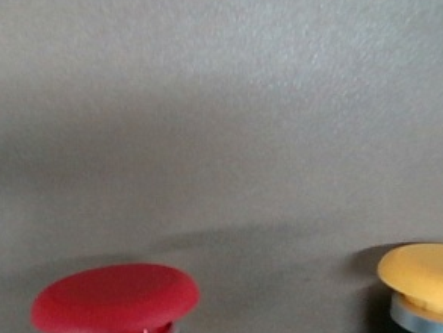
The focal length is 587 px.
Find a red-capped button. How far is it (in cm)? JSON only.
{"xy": [115, 300], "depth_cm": 13.2}
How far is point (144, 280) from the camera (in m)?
0.141
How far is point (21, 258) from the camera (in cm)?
17.2
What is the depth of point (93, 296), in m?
0.135
